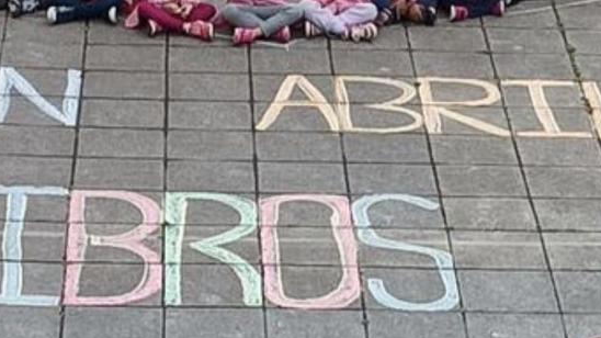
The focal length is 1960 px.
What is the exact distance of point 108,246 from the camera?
34.1 feet

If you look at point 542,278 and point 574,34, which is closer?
point 542,278

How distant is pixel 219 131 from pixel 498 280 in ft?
7.24

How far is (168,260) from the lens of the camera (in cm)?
1030

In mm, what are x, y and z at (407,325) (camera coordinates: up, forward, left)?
(-789, 9887, -540)

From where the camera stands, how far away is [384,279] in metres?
10.3

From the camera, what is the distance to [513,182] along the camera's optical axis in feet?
37.1

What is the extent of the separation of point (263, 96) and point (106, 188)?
1558 mm

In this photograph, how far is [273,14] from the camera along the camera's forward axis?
12.8 m

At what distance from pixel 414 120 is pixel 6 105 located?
247 cm

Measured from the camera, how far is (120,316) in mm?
9821

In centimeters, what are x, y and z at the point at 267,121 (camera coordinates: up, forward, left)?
(29, 1183, 20)

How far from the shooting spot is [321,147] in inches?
455

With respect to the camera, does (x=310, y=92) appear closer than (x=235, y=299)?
No

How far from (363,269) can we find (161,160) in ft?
5.26

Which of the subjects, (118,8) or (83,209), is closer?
(83,209)

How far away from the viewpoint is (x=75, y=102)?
1190 centimetres

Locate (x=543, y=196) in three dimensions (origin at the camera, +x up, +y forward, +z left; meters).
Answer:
(-0.16, 11.19, -1.38)

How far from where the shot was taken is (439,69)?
1259 centimetres

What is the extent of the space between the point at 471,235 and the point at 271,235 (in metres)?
1.10

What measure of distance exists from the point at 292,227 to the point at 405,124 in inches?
58.4
